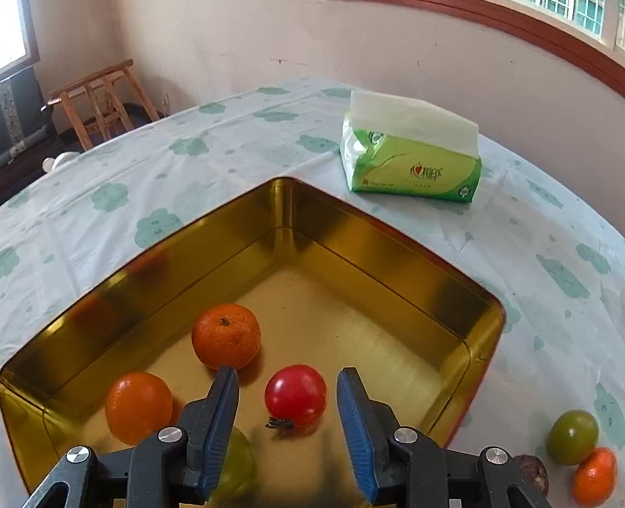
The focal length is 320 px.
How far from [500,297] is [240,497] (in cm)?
22.6

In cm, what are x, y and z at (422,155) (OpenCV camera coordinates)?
(10.2, -9.2, 26.9)

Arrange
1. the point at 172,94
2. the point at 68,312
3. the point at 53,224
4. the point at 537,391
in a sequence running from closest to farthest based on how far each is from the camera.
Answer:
the point at 68,312 < the point at 537,391 < the point at 53,224 < the point at 172,94

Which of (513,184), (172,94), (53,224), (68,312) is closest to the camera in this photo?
(68,312)

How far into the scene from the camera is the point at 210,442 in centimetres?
6.8

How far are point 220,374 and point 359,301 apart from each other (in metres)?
0.12

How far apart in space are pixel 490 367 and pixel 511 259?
12.2 centimetres

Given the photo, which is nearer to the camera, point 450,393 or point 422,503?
point 422,503

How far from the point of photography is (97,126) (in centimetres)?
103.1

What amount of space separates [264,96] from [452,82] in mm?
461

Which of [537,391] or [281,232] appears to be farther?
[281,232]

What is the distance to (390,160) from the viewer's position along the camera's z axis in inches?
10.73

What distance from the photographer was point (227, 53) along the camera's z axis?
1.14 meters

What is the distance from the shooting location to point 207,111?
0.47 meters

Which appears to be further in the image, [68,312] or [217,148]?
[217,148]

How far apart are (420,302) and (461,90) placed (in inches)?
26.65

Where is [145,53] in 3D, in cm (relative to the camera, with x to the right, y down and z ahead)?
(-109.6, -144.3, 164.0)

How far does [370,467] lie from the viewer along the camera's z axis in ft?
0.22

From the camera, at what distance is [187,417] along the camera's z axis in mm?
77

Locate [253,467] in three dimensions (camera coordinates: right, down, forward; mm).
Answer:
(-28, 105, 128)

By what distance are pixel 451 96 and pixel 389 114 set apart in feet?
1.79

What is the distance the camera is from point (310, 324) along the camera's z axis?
0.19 meters

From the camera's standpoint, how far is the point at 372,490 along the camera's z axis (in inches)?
2.43
